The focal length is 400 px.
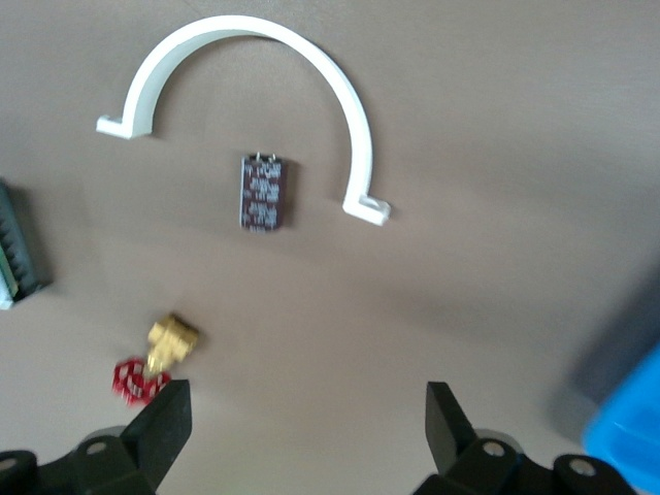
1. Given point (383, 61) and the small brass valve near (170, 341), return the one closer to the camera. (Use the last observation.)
Point (383, 61)
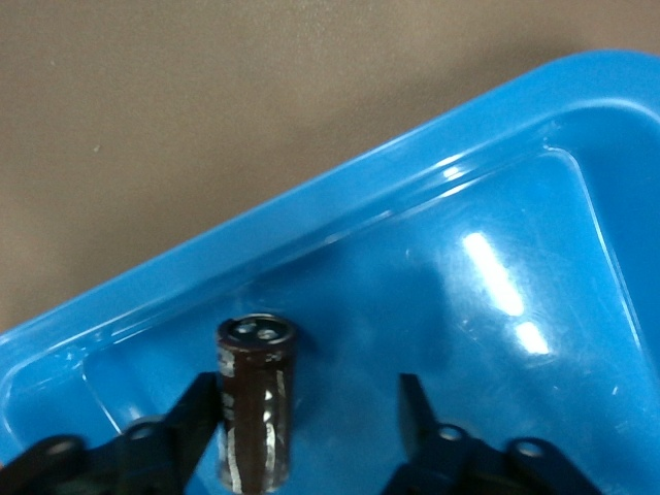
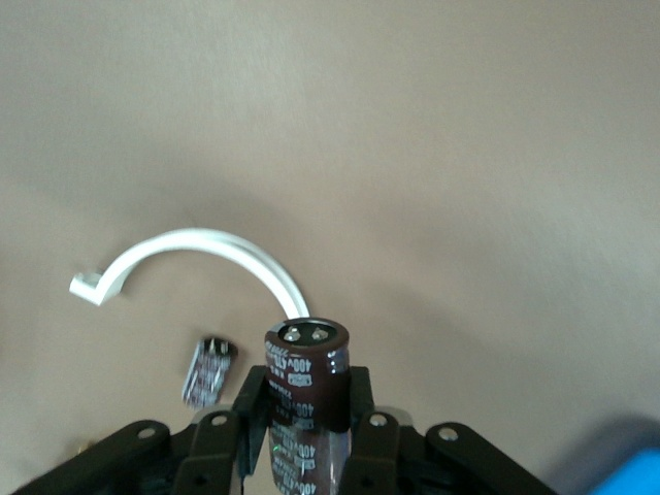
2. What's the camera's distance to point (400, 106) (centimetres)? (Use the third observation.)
25.3 centimeters
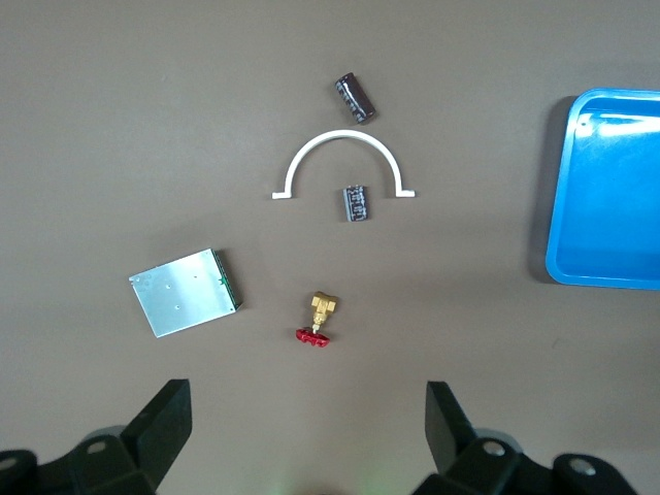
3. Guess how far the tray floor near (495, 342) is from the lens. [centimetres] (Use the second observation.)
15.4 centimeters
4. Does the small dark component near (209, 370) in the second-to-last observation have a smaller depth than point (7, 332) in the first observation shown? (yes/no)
Yes
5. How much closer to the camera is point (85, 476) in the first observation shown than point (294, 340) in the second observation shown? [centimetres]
4.8 centimeters
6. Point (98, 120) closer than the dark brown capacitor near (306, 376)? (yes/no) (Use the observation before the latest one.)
No
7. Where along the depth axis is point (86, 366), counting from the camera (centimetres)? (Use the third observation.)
32.6 centimeters
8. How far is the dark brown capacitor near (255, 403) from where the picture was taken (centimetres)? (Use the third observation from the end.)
13.4 centimeters
